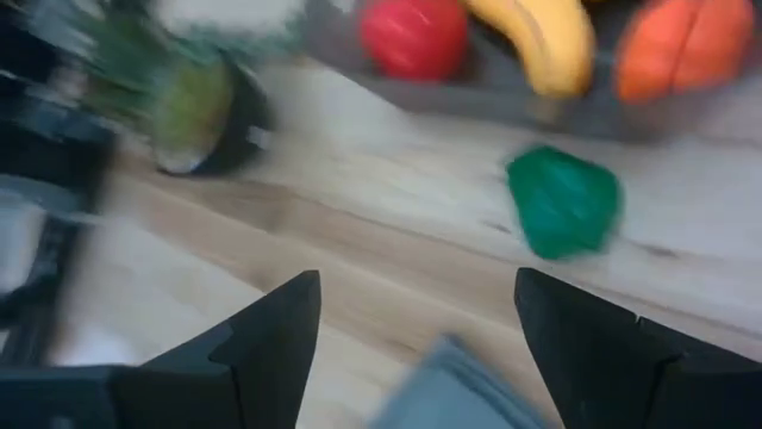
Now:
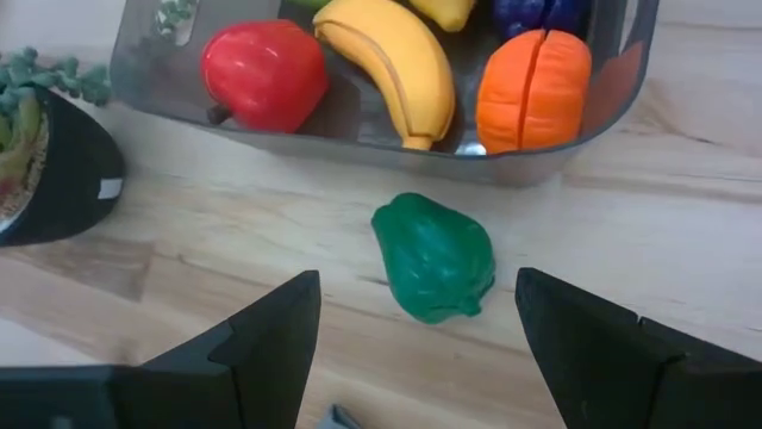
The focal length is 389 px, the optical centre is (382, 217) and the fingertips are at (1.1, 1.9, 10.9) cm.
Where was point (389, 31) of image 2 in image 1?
out of view
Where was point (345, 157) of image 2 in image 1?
[479, 110]
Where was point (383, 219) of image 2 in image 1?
[518, 164]
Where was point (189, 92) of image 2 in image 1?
[347, 50]
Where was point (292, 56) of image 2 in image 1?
[440, 20]
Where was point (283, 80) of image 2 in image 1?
[430, 41]
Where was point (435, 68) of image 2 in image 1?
[579, 23]
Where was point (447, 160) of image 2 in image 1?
[586, 109]
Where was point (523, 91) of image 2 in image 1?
[680, 41]
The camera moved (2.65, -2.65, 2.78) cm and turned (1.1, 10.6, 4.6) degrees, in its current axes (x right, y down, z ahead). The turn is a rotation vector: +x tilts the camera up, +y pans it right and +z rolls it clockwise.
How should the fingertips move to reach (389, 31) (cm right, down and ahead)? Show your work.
Match in image 1: out of view, so can't triangulate
Depth by eye ≈ 17.0 cm
Right of the camera = (x - centre x) * depth / focal length = (389 - 382) * 17.0 / 389 = 0.3 cm
Down from the camera = (y - centre y) * depth / focal length = (31 - 217) * 17.0 / 389 = -8.1 cm
From the fingertips = (right, down, depth) - fingertips = (0.3, -8.1, 17.0) - (1.1, 1.9, 10.9) = (-0.8, -10.0, 6.1) cm
Between the fingers? no
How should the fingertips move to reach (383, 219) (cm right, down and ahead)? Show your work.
Match in image 1: (518, 164)
Lens distortion: small
Corrected for the turn = (518, 164) rotated by (-1.1, -10.6, -4.6) degrees = (437, 166)
Disparity in x = 437 - 383 = 54 px
Pixels from centre = 437 - 382 = 55 px
Depth = (focal length * move right - pixels from centre * move ahead) / disparity = (389 * 2.65 - 55 * 2.78) / 54 = (1030.85 - 152.9) / 54 = 877.95 / 54 = 16.3 cm
Right of the camera = (x - centre x) * depth / focal length = (383 - 382) * 16.3 / 389 = 0.0 cm
Down from the camera = (y - centre y) * depth / focal length = (219 - 217) * 16.3 / 389 = 0.1 cm
From the fingertips = (right, down, depth) - fingertips = (0.0, 0.1, 16.3) - (1.1, 1.9, 10.9) = (-1.1, -1.8, 5.4) cm
Between the fingers? no
